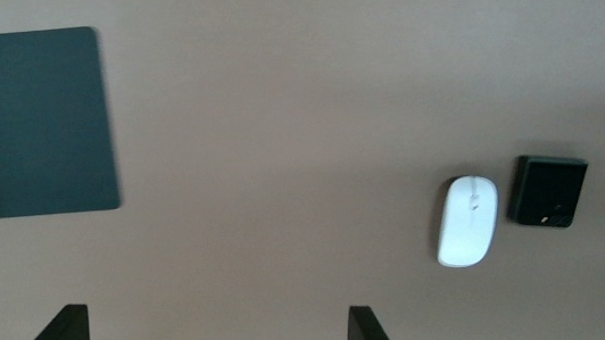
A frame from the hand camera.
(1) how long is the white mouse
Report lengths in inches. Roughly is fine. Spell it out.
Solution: four inches
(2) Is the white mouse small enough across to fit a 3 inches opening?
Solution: yes
